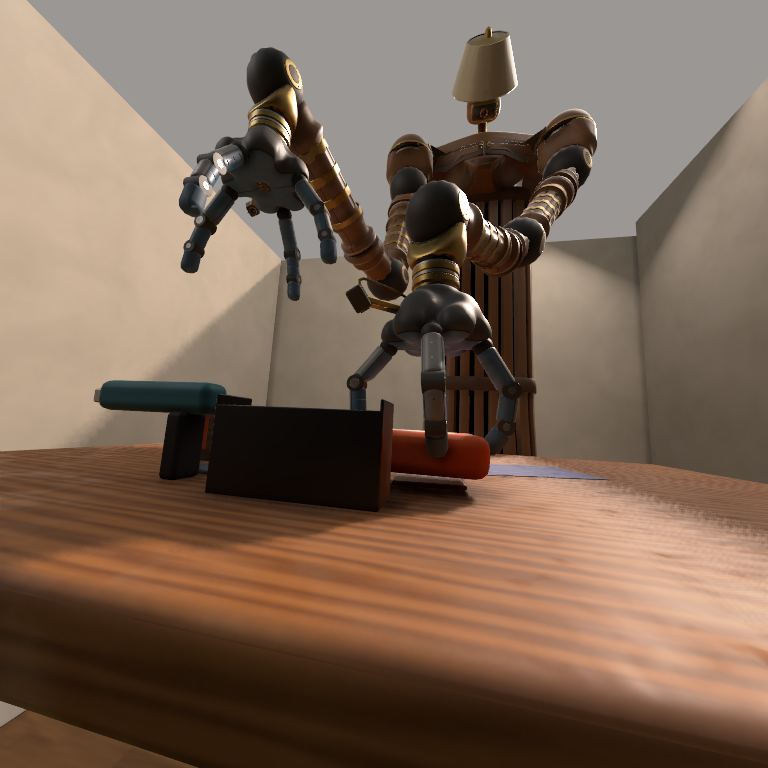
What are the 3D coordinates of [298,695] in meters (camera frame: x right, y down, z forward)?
(-0.026, 0.096, 0.093)

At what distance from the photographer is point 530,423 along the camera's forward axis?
0.95 meters

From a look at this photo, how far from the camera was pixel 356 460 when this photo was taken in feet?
0.81

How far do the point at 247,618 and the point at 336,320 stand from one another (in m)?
2.72

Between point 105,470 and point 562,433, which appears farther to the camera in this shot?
point 562,433

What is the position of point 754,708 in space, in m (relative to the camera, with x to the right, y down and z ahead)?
(0.097, 0.085, 0.079)

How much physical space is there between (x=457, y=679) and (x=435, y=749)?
0.02 metres

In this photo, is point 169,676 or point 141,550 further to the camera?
point 141,550

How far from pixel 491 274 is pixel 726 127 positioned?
2095mm

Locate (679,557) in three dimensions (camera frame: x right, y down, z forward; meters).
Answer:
(0.174, 0.102, 0.179)

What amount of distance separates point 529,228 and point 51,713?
83.3cm

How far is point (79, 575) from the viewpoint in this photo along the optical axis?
0.13 meters

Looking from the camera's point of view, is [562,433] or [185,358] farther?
[562,433]

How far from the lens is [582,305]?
2.32m

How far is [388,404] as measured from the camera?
10.60 inches

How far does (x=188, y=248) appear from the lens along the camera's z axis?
0.44 metres

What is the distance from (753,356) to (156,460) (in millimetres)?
2255

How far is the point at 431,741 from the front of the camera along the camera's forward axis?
0.08 m

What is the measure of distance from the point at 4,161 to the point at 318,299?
1859 millimetres

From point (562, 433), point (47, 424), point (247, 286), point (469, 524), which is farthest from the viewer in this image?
point (247, 286)

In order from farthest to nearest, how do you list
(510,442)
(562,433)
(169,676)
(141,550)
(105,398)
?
(562,433) > (510,442) > (105,398) > (141,550) > (169,676)

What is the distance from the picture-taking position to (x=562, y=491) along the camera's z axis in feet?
1.20

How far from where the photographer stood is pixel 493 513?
0.830 ft
